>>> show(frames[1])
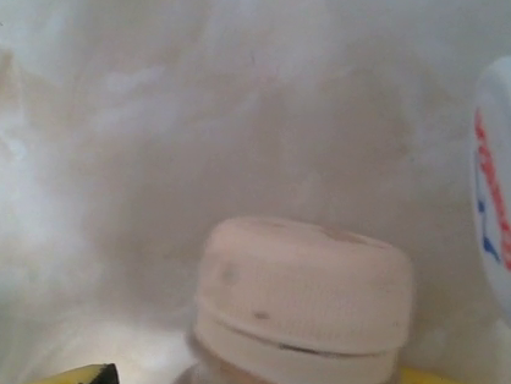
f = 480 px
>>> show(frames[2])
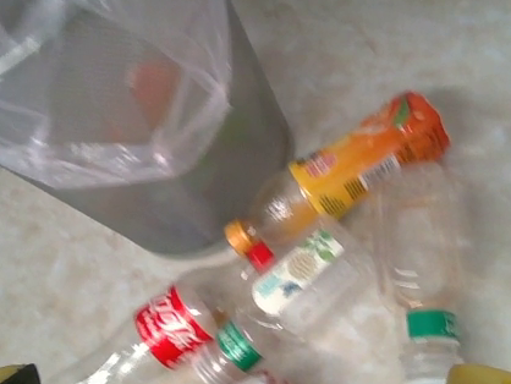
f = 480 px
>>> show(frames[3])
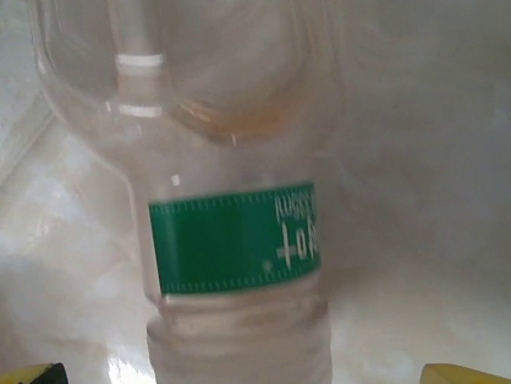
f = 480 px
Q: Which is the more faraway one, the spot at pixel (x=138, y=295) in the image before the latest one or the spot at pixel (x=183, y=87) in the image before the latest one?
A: spot at pixel (x=138, y=295) in the image before the latest one
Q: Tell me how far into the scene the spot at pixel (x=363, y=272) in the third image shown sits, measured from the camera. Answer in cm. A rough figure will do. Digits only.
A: 13
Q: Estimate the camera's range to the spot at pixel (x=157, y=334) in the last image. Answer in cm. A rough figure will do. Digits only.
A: 9
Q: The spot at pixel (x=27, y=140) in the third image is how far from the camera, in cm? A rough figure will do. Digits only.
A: 15
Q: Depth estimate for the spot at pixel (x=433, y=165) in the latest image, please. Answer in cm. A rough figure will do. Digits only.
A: 13
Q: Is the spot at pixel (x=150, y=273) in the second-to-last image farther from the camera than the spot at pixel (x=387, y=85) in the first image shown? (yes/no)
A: Yes.
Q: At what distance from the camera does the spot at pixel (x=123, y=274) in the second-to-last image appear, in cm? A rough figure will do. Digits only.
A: 51
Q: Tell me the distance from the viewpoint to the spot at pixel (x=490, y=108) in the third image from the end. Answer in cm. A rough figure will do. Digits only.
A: 8
